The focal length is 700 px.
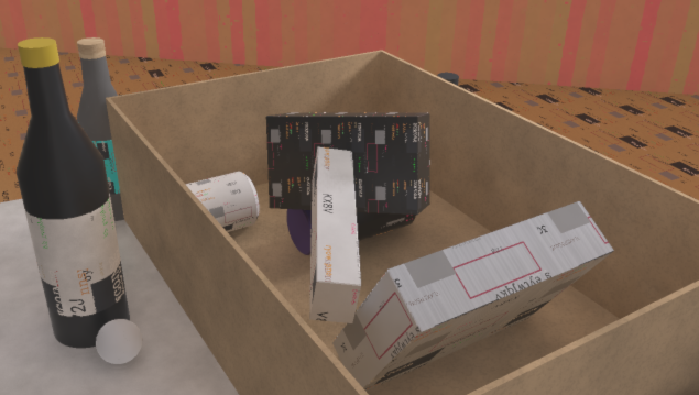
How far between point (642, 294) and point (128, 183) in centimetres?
59.3

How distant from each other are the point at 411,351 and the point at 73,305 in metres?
0.333

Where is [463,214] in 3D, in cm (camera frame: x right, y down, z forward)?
(15.5, 2.2, 94.5)

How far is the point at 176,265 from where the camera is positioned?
738 mm

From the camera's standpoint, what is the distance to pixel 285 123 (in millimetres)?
756

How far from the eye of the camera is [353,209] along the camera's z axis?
637 mm

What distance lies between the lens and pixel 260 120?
0.961m

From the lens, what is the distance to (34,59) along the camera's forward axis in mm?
582

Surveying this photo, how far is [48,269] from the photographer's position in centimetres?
66.1

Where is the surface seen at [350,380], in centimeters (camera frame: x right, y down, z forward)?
(0.1, 11.3, 43.5)

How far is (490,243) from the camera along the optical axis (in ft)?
1.933

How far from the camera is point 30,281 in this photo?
31.49 inches

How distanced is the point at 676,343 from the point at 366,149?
0.343m

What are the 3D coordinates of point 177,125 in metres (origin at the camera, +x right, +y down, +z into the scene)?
(-0.220, -0.092, 0.898)

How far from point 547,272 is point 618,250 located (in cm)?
18.4

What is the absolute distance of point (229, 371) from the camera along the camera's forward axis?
0.662m
